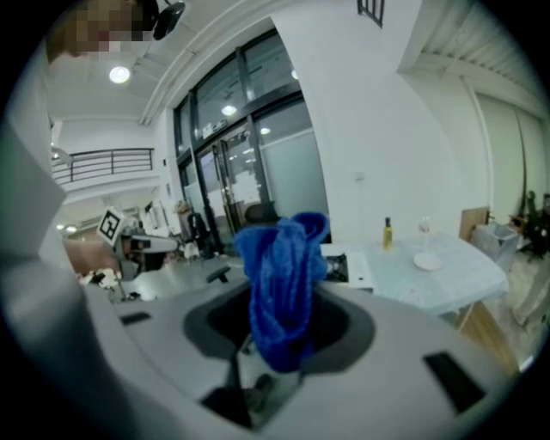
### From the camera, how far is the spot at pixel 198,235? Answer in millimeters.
Approximately 2289 mm.

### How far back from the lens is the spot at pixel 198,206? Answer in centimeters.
About 292.3 cm from the camera.

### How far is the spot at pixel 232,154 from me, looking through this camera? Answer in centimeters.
I'd say 217.4 cm.

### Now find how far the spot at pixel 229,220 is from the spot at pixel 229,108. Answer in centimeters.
Just about 222.7 cm.

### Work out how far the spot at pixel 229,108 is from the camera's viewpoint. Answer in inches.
78.3 in, roughly.

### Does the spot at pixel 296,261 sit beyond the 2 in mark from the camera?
yes

